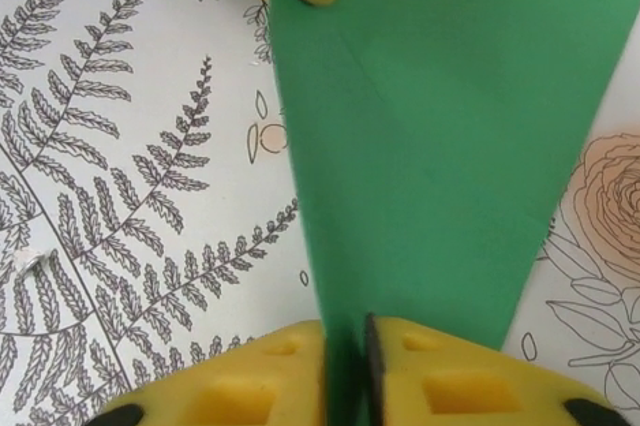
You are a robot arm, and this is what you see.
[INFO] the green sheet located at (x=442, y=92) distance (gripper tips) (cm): 6.5
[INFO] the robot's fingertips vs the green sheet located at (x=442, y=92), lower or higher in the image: lower
